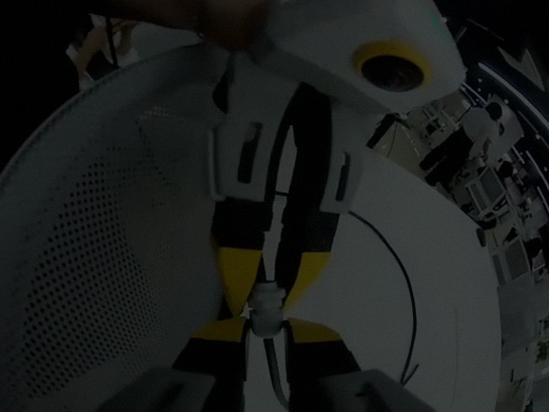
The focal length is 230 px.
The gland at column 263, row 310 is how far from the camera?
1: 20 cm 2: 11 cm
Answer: 2
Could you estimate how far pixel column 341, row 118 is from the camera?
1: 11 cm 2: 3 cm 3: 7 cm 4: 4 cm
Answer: 1
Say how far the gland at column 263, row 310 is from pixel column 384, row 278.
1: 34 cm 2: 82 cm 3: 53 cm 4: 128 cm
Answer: 1
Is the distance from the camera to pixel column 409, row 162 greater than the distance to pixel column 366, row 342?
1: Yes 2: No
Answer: 1
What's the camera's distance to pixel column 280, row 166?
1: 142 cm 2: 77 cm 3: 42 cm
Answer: 3
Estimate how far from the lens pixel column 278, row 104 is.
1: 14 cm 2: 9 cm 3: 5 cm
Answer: 2
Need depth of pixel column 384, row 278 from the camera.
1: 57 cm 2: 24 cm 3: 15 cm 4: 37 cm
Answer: 4
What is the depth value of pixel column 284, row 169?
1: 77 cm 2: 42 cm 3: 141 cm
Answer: 2
